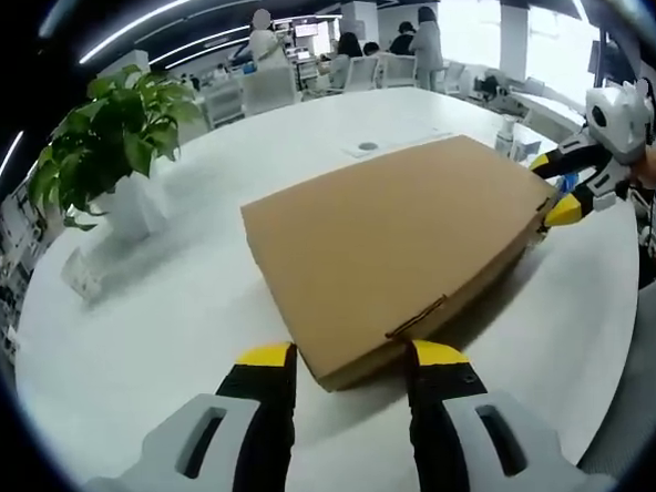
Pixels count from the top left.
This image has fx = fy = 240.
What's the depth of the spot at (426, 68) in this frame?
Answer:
2.065 m
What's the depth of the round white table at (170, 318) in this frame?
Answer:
0.229 m
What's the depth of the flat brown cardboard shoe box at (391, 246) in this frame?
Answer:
0.141 m
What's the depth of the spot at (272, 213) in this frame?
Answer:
0.179 m
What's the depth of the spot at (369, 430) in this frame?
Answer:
0.138 m
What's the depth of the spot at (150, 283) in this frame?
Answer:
0.271 m
